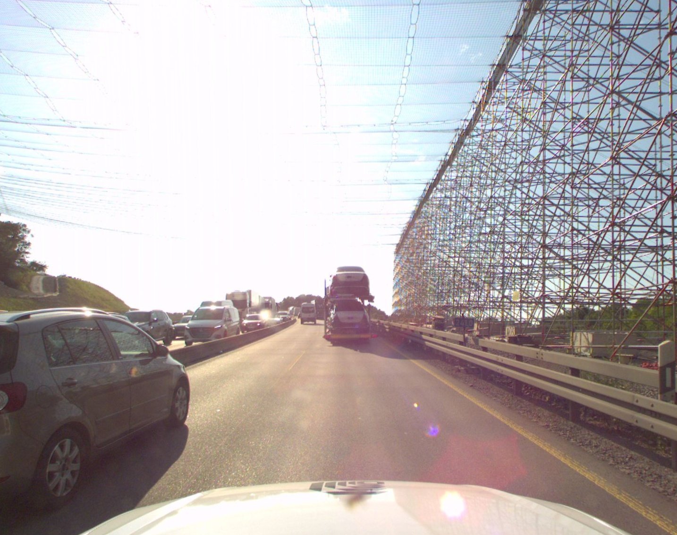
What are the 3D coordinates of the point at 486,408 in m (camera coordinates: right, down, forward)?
(2.29, 2.14, 6.88)

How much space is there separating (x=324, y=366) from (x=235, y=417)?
21.0ft

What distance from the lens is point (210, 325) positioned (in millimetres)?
21871

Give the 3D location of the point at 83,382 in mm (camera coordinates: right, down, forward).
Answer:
(-2237, 991, 3974)

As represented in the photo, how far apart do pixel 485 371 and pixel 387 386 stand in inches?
101

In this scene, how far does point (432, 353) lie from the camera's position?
16.1 m

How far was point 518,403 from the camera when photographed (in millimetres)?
7258

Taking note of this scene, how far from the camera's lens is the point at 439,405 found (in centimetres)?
721

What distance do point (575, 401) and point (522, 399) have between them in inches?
75.0

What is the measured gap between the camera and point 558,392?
5989mm

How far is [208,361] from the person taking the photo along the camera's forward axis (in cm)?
1445

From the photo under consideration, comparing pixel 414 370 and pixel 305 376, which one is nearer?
pixel 305 376

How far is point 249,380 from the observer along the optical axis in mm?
10091

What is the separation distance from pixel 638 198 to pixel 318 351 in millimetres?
14258

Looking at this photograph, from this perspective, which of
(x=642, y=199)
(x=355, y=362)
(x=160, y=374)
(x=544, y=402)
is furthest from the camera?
(x=642, y=199)

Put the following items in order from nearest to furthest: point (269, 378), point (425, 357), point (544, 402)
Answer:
point (544, 402), point (269, 378), point (425, 357)

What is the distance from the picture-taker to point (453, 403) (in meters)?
7.34

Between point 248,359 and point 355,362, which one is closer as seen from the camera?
point 355,362

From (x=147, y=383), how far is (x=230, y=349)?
14786mm

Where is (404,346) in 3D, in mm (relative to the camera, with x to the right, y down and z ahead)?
(2912, 3386, 19690)

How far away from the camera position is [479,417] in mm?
6272

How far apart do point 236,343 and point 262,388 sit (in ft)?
39.9

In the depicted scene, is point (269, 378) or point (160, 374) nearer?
point (160, 374)
